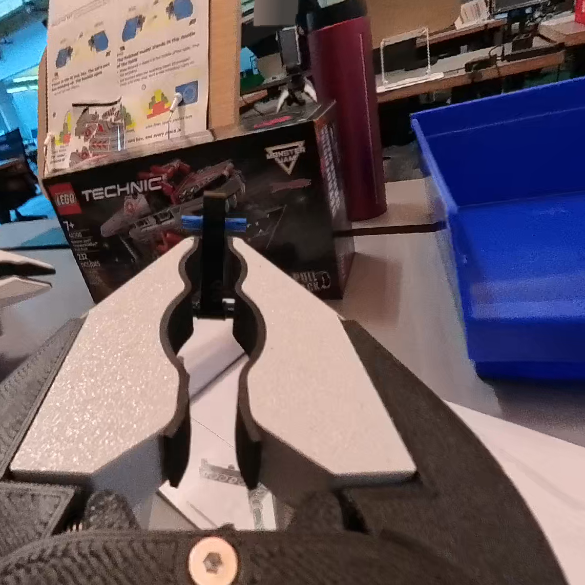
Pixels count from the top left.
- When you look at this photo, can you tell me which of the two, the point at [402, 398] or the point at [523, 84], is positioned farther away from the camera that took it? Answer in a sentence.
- I'd go with the point at [523, 84].
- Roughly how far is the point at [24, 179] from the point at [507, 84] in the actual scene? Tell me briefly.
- approx 147.3 inches
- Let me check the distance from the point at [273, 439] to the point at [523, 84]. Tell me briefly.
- 82.7 inches
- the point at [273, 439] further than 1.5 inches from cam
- Yes
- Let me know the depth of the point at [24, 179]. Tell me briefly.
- About 133.4 inches.
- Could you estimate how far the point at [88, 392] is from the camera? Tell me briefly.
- Close to 2.8 inches.
